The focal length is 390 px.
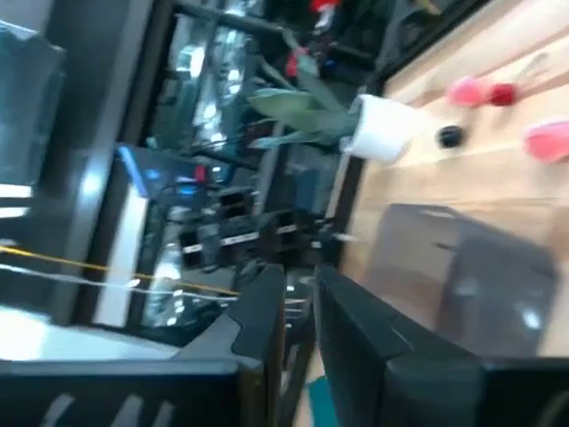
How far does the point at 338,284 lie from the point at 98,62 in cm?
311.4

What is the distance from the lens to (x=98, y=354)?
9.261ft

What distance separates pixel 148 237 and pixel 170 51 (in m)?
1.56

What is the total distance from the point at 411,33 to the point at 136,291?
2935 mm

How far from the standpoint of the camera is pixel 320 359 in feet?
2.31

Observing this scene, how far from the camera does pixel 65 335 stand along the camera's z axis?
109.82 inches

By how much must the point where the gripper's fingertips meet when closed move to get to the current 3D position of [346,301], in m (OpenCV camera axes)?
(0.008, 0.000, -0.029)

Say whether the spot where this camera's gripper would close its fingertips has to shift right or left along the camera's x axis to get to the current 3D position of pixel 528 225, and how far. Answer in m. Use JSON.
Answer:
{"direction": "right", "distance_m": 0.183}

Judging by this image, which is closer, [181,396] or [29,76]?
[181,396]

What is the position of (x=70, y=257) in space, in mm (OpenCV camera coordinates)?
(-1601, 332, 2785)

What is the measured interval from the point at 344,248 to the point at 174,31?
3045 millimetres

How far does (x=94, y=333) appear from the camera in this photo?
291.1 centimetres

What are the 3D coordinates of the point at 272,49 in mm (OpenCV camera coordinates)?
(-114, -1463, 3418)

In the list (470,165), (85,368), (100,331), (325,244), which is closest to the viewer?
(85,368)

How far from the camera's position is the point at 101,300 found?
2.93 meters

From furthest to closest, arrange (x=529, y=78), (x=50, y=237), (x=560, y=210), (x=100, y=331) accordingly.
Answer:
(x=100, y=331) > (x=50, y=237) > (x=529, y=78) > (x=560, y=210)

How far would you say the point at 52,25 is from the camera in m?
2.57

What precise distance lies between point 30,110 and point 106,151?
0.70 metres

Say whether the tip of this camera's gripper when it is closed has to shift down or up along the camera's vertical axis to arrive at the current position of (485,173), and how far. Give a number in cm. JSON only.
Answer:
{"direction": "up", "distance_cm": 5.7}

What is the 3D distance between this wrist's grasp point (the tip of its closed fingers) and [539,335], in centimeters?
23.8

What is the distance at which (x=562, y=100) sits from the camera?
1.006 ft

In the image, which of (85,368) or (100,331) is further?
(100,331)

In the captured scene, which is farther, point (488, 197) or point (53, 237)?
point (53, 237)

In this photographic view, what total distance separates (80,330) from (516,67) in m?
3.25

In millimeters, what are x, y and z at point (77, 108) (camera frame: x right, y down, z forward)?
(-1489, -755, 2682)

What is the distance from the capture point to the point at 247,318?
0.237ft

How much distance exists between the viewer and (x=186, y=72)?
127.12 inches
